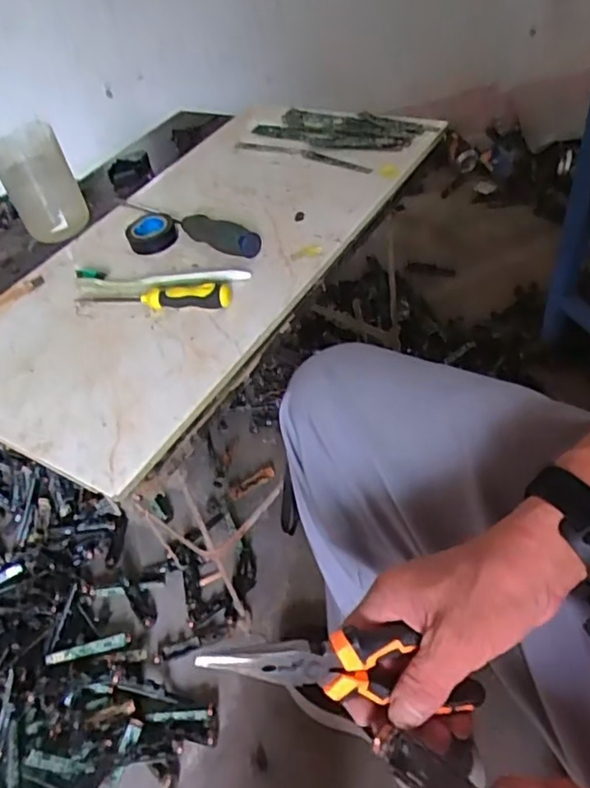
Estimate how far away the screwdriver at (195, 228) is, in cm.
64.0
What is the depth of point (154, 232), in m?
0.648
